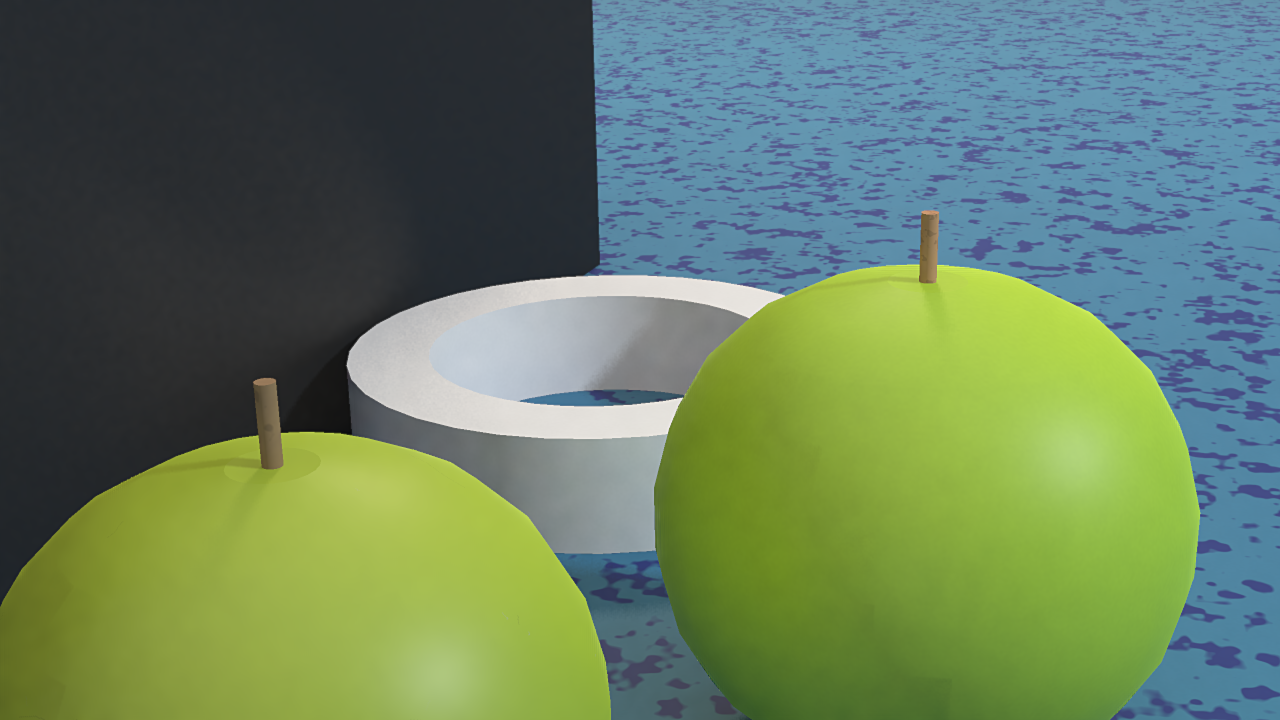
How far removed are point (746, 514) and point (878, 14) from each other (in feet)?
2.77

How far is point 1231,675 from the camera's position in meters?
0.29

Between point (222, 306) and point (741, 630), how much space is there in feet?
0.51

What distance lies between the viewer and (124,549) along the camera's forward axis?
0.617ft

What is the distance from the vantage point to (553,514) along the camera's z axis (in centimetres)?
33.7

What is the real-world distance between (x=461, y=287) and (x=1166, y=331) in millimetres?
186

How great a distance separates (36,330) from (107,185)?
3.1 cm

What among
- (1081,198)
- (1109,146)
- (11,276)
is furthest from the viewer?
(1109,146)

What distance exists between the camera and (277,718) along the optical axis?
0.573 feet

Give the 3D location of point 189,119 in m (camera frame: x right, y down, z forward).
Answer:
(-0.086, -0.046, 0.331)

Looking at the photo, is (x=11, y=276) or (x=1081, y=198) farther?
(x=1081, y=198)

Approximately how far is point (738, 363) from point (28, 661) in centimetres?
10.6

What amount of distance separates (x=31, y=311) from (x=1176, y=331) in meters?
0.30

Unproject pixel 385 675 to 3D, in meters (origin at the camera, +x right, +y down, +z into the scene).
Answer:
(-0.026, 0.032, 0.179)

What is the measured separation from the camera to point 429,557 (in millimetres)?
189

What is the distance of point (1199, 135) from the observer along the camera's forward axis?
0.69 metres

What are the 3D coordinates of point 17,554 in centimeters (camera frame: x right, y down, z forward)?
(-10.7, 3.3, 29.8)

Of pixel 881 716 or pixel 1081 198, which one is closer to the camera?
pixel 881 716

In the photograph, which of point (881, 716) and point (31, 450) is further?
point (31, 450)

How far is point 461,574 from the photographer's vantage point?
0.19 m

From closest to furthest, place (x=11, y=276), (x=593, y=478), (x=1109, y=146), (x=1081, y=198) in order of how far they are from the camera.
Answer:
(x=11, y=276) → (x=593, y=478) → (x=1081, y=198) → (x=1109, y=146)

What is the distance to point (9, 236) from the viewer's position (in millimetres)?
288

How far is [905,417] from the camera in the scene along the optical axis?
228 mm
